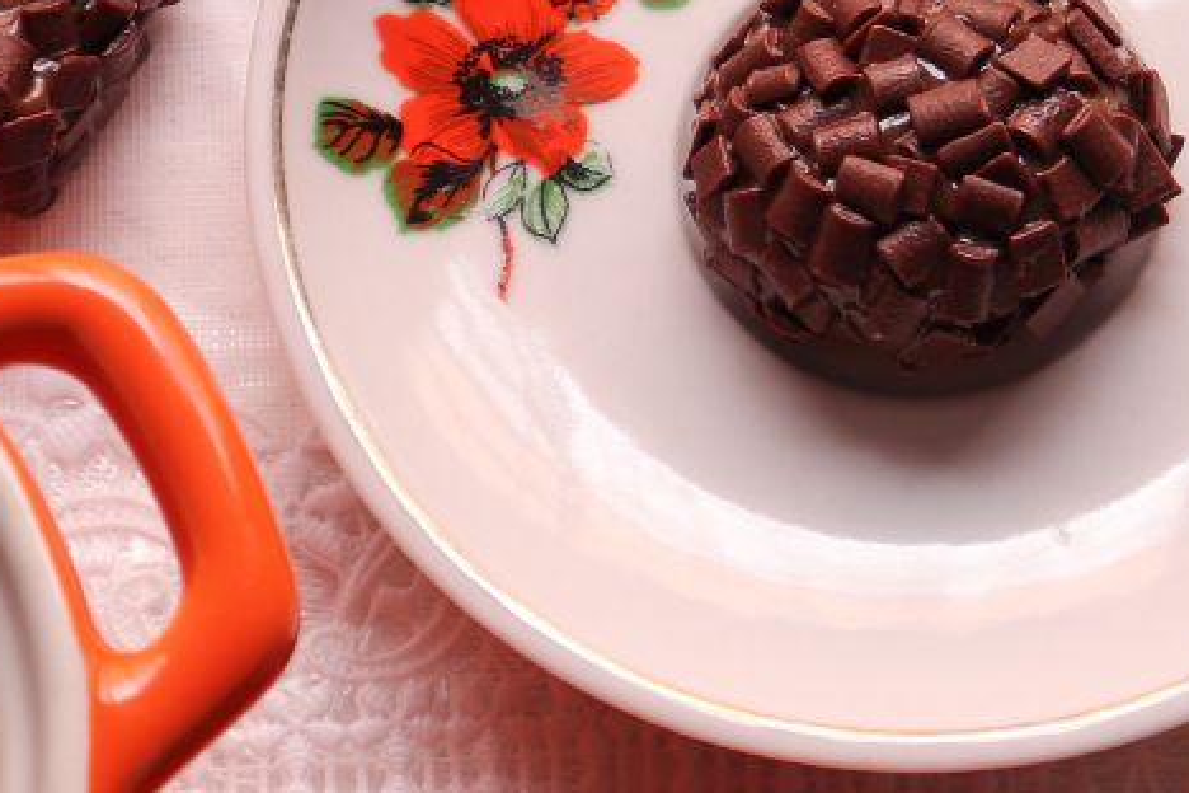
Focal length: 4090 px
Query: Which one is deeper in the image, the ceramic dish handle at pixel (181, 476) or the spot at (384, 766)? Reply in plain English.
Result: Between the ceramic dish handle at pixel (181, 476) and the spot at (384, 766), the one that lies farther from the camera is the spot at (384, 766).
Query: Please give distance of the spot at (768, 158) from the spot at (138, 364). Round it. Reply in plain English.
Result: Taking depth into account, the spot at (768, 158) and the spot at (138, 364) are 0.06 m apart.
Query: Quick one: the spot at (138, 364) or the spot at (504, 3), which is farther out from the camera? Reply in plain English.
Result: Between the spot at (504, 3) and the spot at (138, 364), the more distant from the lens is the spot at (504, 3).
